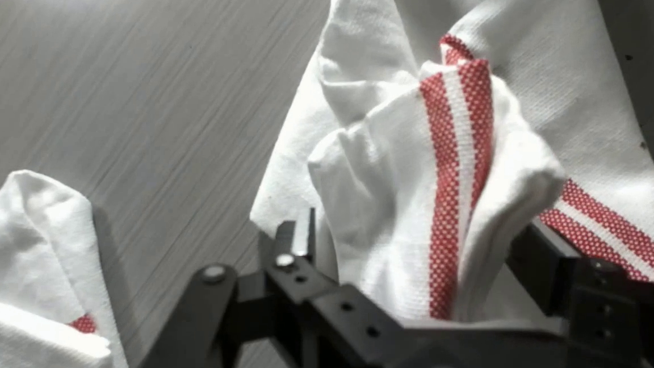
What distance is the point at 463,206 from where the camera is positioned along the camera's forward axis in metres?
0.121

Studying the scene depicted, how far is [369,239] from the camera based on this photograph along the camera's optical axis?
0.482ft

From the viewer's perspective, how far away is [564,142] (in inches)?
6.61

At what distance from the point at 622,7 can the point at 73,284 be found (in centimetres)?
29.3

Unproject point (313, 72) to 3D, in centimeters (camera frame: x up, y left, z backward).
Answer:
(5.2, 0.7, -19.5)

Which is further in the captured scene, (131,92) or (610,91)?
(131,92)

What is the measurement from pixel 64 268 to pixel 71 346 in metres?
0.038

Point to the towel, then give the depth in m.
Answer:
(388, 197), 0.143 m

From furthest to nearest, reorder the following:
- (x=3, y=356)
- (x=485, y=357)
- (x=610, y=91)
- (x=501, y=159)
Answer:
(x=3, y=356) → (x=610, y=91) → (x=501, y=159) → (x=485, y=357)

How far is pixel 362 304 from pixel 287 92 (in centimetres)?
13.9

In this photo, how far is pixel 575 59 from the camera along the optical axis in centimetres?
16.7

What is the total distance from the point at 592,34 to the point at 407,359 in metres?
0.160

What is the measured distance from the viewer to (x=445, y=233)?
12.1cm

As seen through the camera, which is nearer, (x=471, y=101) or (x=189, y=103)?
(x=471, y=101)

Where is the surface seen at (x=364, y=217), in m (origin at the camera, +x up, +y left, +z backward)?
(-0.012, -0.013, -0.147)

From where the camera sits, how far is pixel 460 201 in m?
0.121

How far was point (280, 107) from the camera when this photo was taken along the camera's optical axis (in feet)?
0.688

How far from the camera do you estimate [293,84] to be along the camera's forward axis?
0.209 m
